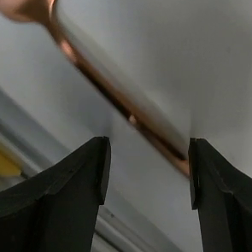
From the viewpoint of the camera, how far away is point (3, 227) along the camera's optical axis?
6.2 cm

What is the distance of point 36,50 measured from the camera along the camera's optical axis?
0.132 meters

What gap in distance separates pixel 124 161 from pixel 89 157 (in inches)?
1.64

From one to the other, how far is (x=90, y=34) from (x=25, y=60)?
0.029 meters

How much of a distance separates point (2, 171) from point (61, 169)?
83 millimetres

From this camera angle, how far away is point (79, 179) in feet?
0.366

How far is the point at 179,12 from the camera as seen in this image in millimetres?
117

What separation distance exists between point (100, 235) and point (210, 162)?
11.9 cm

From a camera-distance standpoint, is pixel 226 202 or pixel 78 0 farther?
pixel 78 0

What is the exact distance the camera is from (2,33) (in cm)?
12.9

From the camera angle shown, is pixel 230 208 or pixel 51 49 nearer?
pixel 230 208

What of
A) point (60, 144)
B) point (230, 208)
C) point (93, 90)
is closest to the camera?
point (230, 208)

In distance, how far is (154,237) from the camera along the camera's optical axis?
0.659ft

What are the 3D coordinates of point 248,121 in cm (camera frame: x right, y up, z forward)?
(5.4, 0.2, 14.3)

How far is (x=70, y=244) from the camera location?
0.337 ft

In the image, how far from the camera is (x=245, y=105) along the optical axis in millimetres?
138

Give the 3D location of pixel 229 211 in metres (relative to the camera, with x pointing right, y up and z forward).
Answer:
(0.023, -0.019, 0.073)

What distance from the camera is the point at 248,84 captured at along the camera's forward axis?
131mm

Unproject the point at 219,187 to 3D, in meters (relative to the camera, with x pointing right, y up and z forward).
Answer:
(0.025, -0.016, 0.088)

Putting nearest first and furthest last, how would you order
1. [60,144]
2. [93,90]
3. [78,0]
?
[78,0], [93,90], [60,144]

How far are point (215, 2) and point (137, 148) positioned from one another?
75 millimetres

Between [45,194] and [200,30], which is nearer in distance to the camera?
[45,194]

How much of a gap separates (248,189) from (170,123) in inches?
2.50
